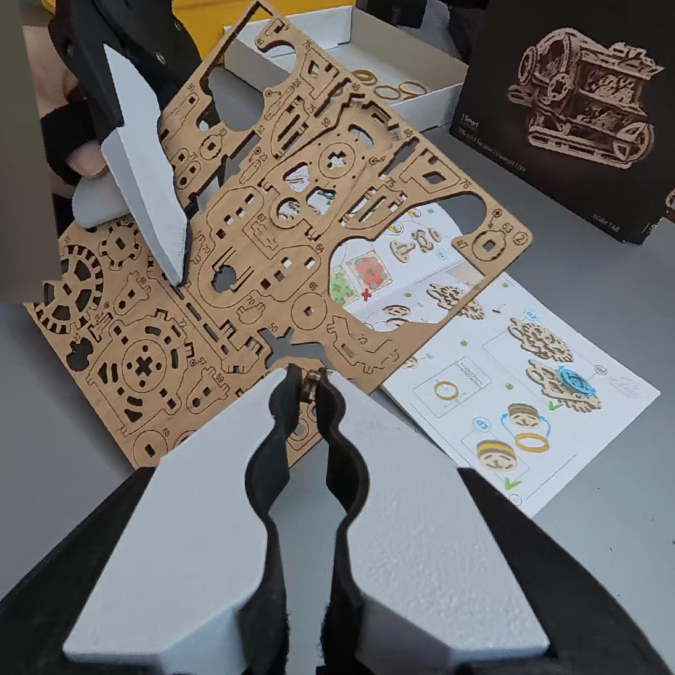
### Does the camera see pixel 49,478 from a shorter distance than pixel 516,474? Reply YES or NO.
YES

### Does the camera see pixel 374,12 from a shorter distance than pixel 173,259? Reply YES or NO.
NO

### Does the camera see pixel 368,615 from a shorter distance than pixel 449,257? Reply YES or NO.
YES

### From the camera's point of view, is pixel 645,333 more than 0.16 m away? Reply YES or NO.
YES

### how far pixel 516,474 from pixel 645,333
Answer in m. Leave out the unit.
0.163

